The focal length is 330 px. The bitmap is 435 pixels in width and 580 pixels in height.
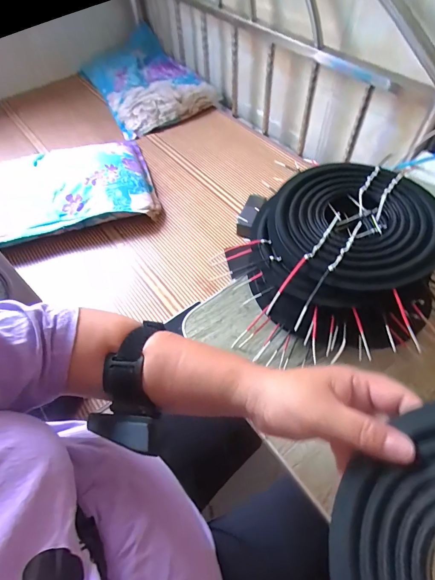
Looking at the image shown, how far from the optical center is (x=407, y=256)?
31.9cm

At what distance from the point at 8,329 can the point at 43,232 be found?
2.505ft

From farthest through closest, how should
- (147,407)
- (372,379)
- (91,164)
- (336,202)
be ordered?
(91,164), (336,202), (147,407), (372,379)

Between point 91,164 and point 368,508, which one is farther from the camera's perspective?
point 91,164

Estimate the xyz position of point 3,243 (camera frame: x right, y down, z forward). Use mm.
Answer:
(-570, -124, 871)

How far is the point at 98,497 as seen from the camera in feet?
0.90

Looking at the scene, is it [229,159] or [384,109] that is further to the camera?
[229,159]

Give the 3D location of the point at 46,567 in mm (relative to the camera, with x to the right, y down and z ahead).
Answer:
(-95, 154, 182)

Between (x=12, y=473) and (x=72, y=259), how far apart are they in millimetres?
846

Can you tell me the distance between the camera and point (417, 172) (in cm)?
53.3

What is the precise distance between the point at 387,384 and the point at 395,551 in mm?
94

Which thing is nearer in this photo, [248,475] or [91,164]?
[248,475]

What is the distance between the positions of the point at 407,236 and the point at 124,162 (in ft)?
2.94

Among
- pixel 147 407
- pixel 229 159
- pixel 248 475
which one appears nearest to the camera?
pixel 147 407

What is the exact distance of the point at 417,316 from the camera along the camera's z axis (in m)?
0.41

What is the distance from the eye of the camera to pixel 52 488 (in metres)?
0.21

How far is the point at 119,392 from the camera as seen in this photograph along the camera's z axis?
28.1cm

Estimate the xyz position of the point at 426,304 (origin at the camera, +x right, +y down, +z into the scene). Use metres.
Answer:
(0.264, 0.018, 0.414)

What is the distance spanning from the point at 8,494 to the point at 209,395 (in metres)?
0.14

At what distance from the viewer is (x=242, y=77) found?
47.92 inches

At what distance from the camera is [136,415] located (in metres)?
0.28

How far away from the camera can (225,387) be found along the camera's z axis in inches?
9.97

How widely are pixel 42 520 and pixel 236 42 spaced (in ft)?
4.40
